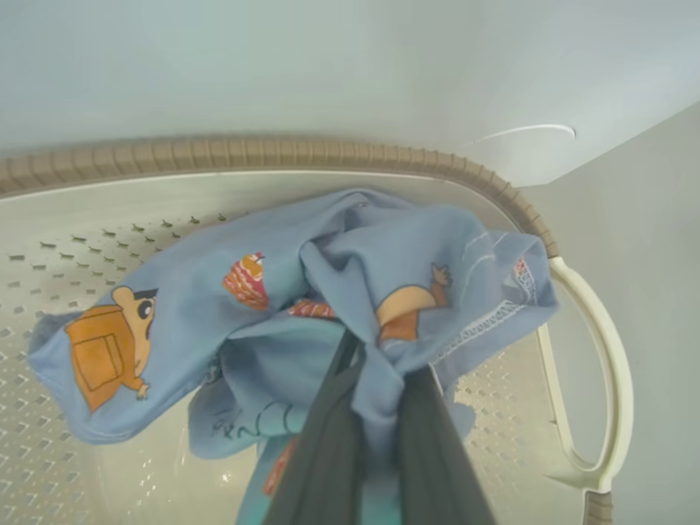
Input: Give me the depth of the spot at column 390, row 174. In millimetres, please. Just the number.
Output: 159
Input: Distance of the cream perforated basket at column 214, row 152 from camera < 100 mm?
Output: Nope
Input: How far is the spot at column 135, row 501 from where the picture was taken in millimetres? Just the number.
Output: 232
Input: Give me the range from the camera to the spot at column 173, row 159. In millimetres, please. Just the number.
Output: 138
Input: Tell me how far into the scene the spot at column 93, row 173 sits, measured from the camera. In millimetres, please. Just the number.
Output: 138
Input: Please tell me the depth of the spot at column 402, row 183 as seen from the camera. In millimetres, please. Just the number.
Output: 162
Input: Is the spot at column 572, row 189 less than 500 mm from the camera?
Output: Yep
